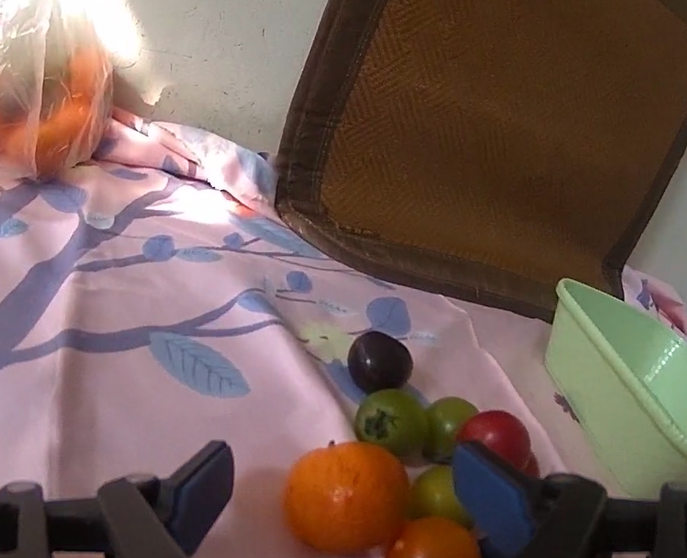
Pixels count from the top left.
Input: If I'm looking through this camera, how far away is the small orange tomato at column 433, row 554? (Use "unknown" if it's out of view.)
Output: roughly 0.145 m
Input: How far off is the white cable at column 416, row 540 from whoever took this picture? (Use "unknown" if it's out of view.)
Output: unknown
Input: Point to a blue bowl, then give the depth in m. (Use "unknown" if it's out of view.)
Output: unknown
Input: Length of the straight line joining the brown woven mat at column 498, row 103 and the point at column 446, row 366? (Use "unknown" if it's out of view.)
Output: roughly 0.226 m
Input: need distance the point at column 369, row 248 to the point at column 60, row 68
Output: roughly 0.238 m
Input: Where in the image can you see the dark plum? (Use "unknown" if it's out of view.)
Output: column 379, row 361
